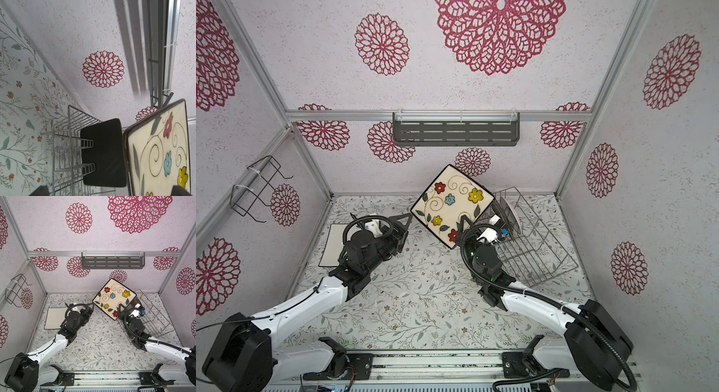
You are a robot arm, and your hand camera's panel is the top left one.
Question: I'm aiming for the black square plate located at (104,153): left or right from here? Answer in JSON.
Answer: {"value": "left"}

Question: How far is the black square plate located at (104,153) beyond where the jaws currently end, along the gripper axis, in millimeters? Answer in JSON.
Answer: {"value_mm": 308}

